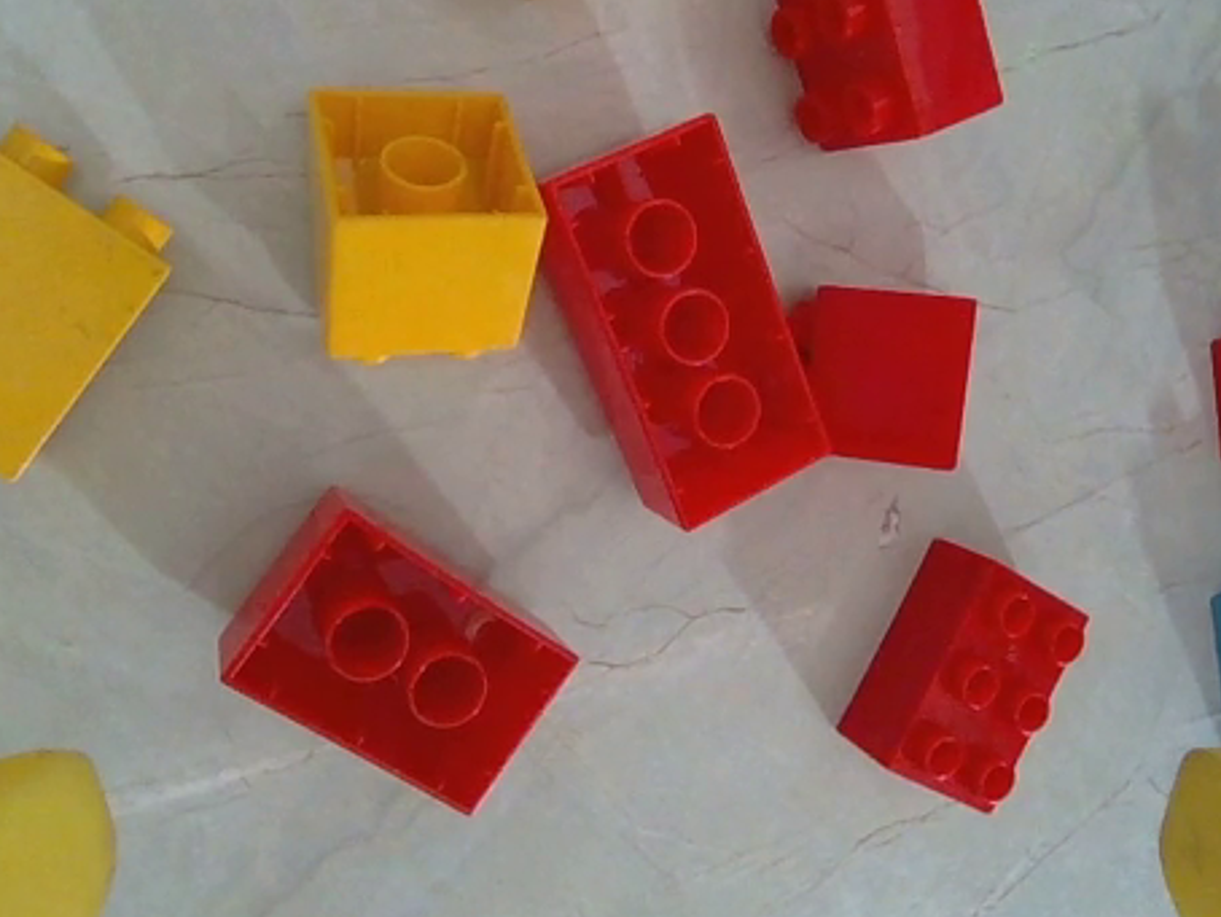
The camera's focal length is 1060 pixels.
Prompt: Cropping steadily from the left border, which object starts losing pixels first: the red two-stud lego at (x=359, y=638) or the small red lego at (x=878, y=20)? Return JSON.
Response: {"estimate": "the red two-stud lego"}

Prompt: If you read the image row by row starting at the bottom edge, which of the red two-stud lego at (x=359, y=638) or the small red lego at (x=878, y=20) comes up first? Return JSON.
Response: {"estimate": "the red two-stud lego"}

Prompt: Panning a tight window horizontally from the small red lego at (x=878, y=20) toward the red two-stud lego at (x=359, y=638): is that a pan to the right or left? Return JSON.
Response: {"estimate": "left"}

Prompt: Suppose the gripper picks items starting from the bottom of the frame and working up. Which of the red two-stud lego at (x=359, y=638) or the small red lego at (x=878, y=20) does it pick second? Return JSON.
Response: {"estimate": "the small red lego"}

